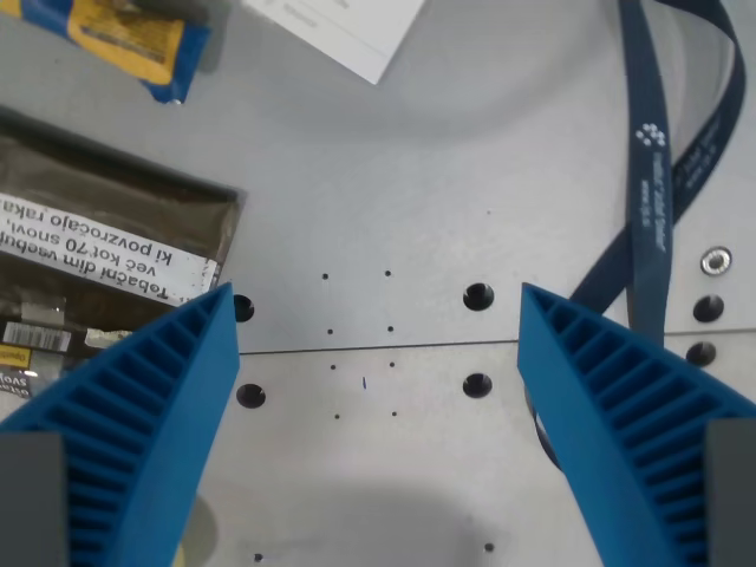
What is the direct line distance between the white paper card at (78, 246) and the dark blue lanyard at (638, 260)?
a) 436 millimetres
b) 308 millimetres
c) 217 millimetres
b) 308 millimetres
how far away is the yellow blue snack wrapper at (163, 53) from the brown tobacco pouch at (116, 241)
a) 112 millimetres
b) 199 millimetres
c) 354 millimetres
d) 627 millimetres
a) 112 millimetres
